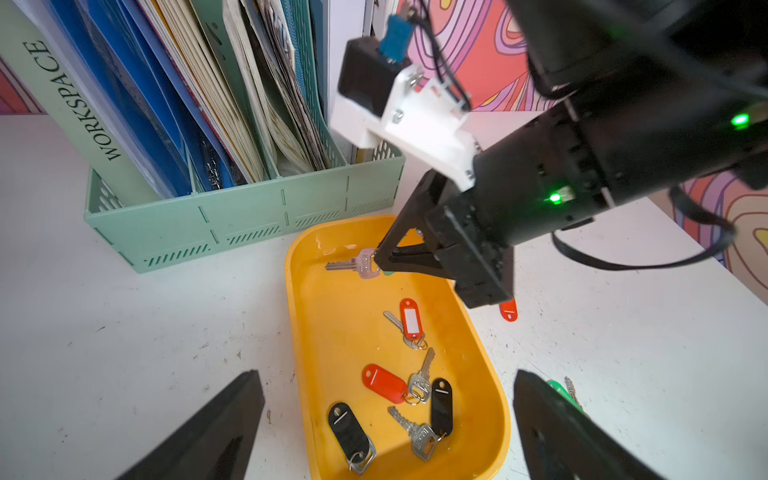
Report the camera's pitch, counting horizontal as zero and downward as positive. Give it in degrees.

52

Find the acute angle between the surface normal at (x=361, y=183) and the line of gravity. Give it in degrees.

88

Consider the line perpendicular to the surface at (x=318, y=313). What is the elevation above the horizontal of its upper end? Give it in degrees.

90

